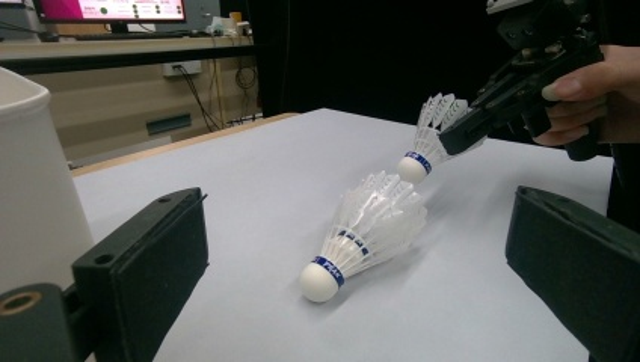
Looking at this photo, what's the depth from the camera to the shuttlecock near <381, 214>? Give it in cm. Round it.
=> about 24 centimeters
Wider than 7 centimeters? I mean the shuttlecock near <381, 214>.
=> nope
